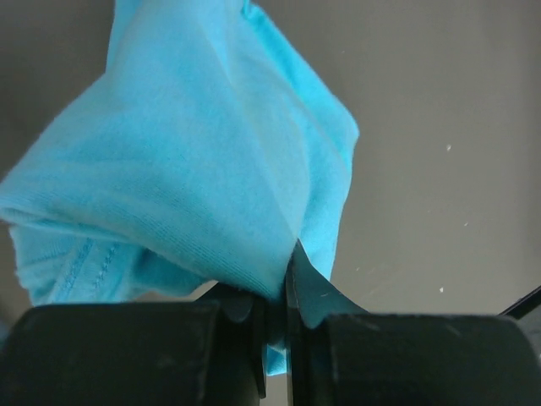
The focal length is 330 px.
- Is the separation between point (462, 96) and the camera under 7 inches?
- No.
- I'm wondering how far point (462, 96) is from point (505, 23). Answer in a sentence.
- I'd say 2.9 inches.
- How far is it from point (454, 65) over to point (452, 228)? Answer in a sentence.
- I'd say 7.1 inches.
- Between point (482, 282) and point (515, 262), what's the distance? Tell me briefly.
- Straight line: 2.4 inches.
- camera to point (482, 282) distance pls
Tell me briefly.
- 17.4 inches.
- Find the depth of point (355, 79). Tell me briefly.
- Close to 10.8 inches.
